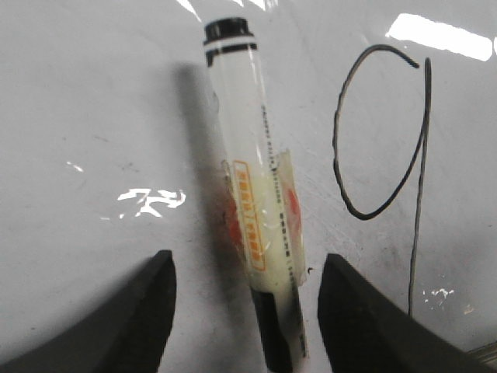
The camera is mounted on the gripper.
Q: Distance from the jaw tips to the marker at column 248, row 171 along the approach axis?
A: approximately 0.6 cm
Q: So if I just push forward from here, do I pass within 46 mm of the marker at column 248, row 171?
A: yes
